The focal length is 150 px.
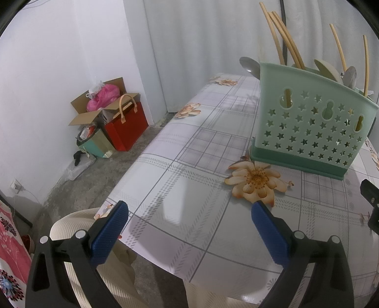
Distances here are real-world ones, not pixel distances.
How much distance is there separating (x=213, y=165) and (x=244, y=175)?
49mm

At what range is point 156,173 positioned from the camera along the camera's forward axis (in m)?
0.221

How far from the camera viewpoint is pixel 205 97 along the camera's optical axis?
0.416 metres

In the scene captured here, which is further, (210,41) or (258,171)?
(210,41)

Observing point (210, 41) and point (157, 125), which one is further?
point (157, 125)

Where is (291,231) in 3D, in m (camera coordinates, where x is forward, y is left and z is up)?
(0.065, -0.059, -0.044)

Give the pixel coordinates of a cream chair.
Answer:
(73, 224)

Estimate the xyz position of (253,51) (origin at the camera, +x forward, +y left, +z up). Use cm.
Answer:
(77.0, -41.8, 68.4)

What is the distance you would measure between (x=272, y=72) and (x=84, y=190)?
1223 millimetres

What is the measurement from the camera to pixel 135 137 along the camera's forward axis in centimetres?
117.1

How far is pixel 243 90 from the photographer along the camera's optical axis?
44.3 centimetres

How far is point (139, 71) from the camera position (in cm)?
96.9

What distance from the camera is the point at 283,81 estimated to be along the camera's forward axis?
13.0 centimetres

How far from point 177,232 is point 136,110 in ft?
3.702

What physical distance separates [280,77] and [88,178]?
1.265 metres

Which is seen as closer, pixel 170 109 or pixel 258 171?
pixel 258 171

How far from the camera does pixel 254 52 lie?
2.531ft

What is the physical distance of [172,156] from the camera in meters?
0.246
